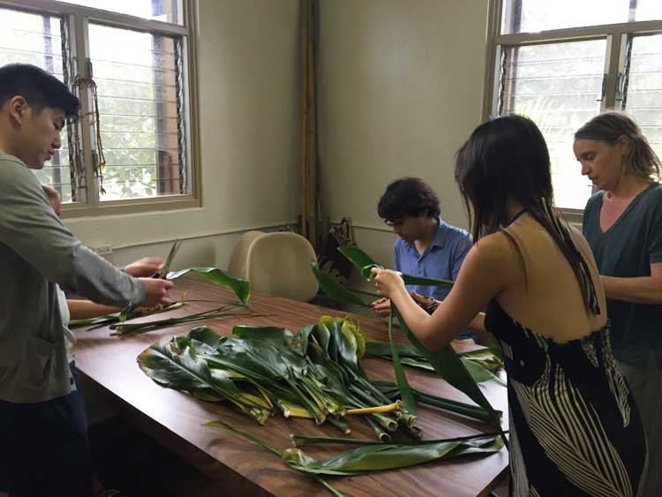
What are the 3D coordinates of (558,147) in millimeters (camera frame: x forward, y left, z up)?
(2979, -1333, 590)

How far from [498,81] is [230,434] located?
2732mm

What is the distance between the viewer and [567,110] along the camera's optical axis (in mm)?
2918

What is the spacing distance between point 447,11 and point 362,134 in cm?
99

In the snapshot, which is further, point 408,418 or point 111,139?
point 111,139

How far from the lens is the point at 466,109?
3180mm

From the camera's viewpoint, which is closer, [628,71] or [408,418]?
[408,418]

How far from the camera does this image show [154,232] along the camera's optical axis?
3.00m

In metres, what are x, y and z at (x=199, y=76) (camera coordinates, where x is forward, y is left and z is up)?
(3.15, 0.82, 1.07)

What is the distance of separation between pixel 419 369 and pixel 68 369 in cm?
98

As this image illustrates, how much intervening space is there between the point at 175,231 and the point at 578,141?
229cm

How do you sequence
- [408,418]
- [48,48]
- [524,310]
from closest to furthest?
1. [524,310]
2. [408,418]
3. [48,48]

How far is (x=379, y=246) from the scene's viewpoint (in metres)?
3.70

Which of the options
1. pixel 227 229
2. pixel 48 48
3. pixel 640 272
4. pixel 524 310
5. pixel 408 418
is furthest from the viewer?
pixel 227 229

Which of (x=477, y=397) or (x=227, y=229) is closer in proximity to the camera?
(x=477, y=397)

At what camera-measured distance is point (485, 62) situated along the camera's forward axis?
3.07m

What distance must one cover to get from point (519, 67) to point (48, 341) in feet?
9.52

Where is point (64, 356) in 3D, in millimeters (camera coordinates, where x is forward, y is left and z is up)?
(1289, 676, -273)

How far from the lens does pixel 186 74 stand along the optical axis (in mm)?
3113

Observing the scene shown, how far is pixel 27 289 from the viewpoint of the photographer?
1.21 m

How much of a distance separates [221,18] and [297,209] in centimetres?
143

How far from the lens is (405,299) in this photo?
1259mm

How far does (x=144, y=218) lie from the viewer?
2.94 metres
